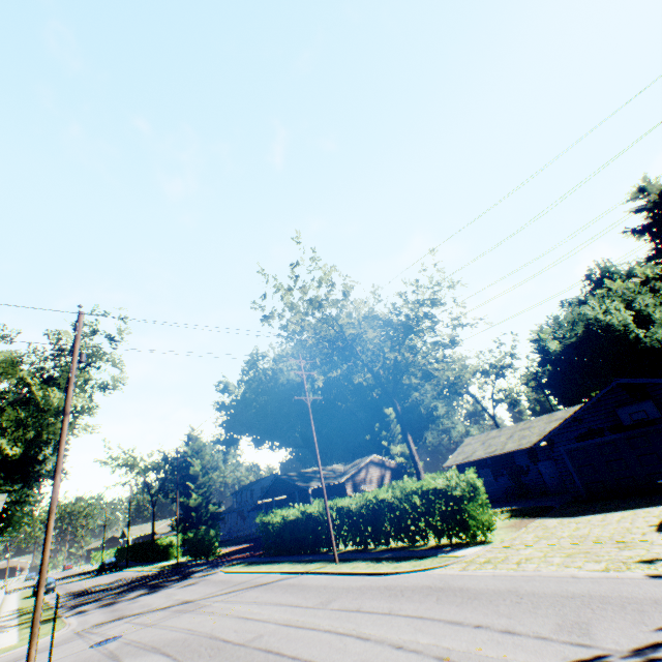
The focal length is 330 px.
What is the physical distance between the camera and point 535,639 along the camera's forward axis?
20.8ft

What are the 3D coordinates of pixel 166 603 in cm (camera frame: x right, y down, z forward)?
(-872, 1441, 1750)

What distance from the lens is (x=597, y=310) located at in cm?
4584

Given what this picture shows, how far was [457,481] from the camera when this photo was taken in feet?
50.2

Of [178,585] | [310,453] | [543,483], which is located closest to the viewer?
[178,585]

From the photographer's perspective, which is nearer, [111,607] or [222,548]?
[111,607]

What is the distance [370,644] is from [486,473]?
30.1m

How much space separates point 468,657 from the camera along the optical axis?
629 centimetres

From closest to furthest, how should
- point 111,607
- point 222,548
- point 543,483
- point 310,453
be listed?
point 111,607 < point 543,483 < point 222,548 < point 310,453

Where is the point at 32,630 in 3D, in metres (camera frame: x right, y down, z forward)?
(-8.39, 8.42, 9.30)

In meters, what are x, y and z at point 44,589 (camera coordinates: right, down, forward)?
(-8.47, 7.64, 9.80)

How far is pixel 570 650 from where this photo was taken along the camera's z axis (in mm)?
5793

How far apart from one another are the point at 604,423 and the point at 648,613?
52.9 ft

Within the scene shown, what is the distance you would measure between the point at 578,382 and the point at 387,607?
56.7 meters

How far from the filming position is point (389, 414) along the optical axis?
61625mm

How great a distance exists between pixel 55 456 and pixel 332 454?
4551cm

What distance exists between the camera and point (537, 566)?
33.3 feet

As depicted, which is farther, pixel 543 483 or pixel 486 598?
pixel 543 483

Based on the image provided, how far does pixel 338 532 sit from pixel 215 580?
28.1 feet

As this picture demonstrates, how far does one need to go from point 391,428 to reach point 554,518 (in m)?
45.9

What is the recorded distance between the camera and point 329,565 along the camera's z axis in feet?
56.1

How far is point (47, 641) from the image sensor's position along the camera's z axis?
49.6 feet

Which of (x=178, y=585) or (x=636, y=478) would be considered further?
(x=178, y=585)
